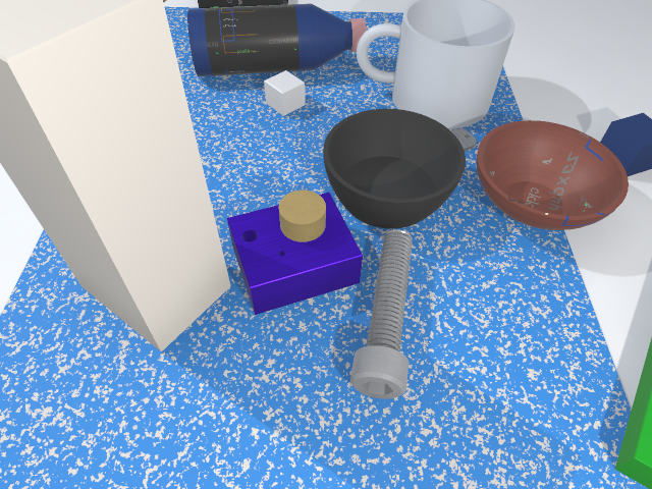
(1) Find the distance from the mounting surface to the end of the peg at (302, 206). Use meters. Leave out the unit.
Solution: 0.017
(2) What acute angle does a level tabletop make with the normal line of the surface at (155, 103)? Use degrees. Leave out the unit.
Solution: 0
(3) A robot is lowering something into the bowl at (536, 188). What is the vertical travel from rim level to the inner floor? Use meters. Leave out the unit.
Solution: 0.037
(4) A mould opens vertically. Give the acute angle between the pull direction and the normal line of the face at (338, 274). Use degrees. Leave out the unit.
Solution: 90
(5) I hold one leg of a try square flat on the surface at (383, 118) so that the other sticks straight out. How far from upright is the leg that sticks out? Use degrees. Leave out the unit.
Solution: 83
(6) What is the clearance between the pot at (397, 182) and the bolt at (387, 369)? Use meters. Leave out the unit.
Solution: 0.010
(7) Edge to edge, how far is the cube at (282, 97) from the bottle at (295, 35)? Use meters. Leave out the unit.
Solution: 0.017
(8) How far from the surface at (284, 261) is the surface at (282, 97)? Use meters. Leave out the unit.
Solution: 0.187
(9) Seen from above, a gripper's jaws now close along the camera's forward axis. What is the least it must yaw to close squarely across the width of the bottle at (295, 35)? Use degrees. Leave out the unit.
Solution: 7
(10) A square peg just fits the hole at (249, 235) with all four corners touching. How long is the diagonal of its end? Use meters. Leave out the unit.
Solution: 0.010
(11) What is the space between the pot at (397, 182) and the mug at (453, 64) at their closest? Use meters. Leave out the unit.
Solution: 0.045
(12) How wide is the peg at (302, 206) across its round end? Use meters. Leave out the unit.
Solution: 0.030
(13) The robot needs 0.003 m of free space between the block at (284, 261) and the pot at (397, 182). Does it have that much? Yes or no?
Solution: yes
